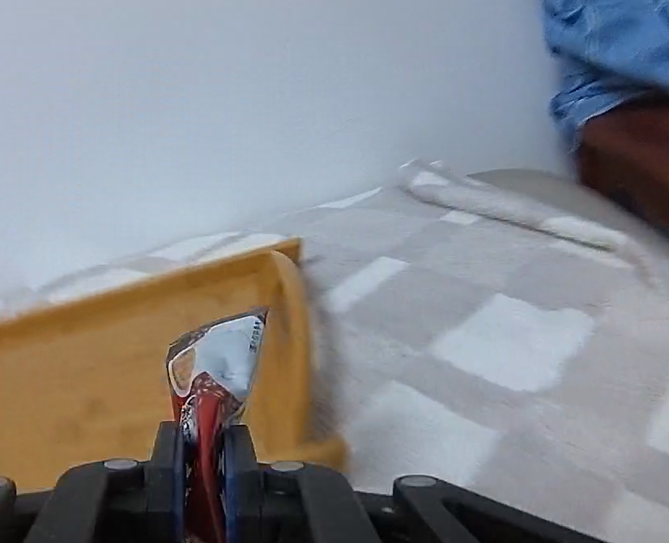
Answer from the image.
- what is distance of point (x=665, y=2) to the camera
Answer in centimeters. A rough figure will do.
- I'd say 56 cm.
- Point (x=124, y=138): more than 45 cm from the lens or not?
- Yes.
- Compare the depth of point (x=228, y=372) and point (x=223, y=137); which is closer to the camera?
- The nearer one is point (x=228, y=372).
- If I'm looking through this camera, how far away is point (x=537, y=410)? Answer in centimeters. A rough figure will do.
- 31 cm, roughly.
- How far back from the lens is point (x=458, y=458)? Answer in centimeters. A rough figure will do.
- About 29 cm from the camera.
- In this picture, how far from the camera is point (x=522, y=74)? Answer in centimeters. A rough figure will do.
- 68 cm, roughly.
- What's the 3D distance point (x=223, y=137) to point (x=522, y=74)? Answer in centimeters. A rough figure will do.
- Best guess: 37 cm.
